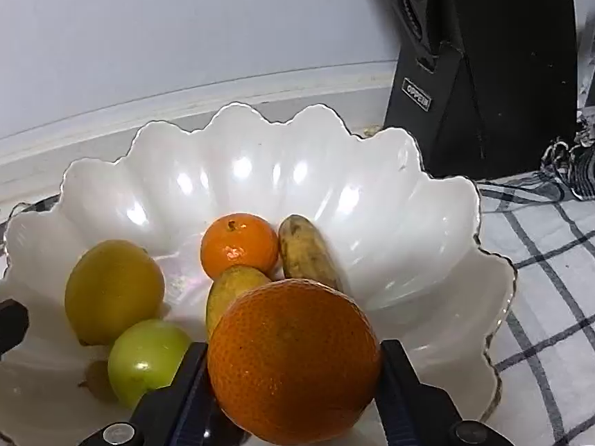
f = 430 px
- Which way, left or right, should the view swing so the shot moves off the black knife block @ [485, 107] and onto the large orange @ [292, 358]?
= left
- Moving the white scalloped bowl @ [400, 229] the greatest distance sideways to touch a side border, which border, right or left, would it touch?
= left
- If I drag the large orange @ [292, 358] straight toward the black knife block @ [485, 107], which way does it move in the image, right or left?
= right
- A vertical line starts at the photo's centre and slides sideways. To reach a side edge without ever crossing the white scalloped bowl @ [400, 229], which way should it slide, right or left?
= left
- A horizontal line sweeps up the photo from the bottom edge. Which of the large orange @ [292, 358] or the black knife block @ [485, 107] does it touch first?
= the large orange
